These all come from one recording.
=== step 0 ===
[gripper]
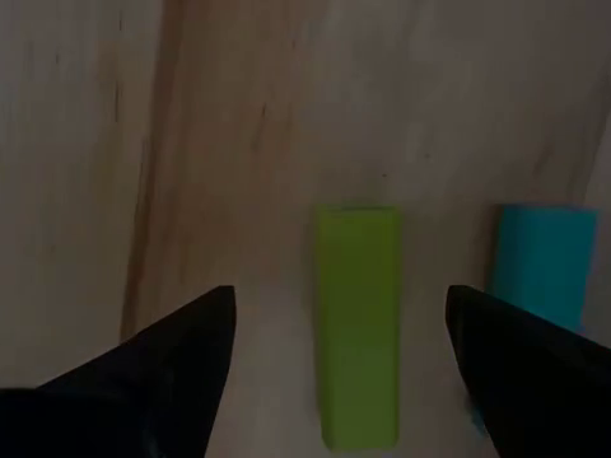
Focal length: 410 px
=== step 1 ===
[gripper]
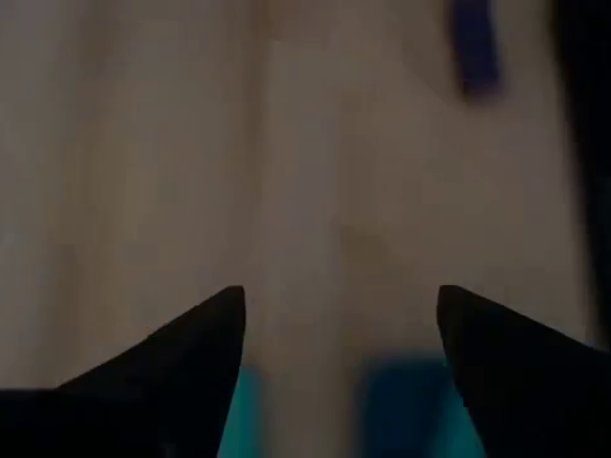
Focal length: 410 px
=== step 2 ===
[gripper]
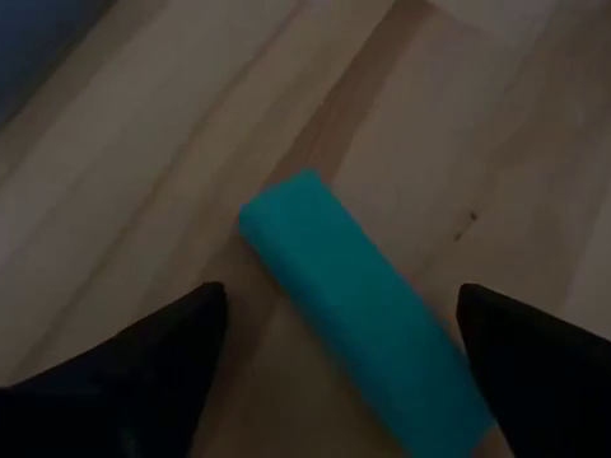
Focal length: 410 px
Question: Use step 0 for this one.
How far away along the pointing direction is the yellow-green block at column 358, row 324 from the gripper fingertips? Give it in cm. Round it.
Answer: 1 cm.

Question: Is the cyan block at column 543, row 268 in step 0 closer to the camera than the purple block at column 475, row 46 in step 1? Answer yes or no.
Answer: Yes.

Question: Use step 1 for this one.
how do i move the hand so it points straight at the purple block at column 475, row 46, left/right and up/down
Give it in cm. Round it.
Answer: Right by 10 cm and up by 8 cm.

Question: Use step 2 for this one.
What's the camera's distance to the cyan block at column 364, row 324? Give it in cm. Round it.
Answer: 9 cm.

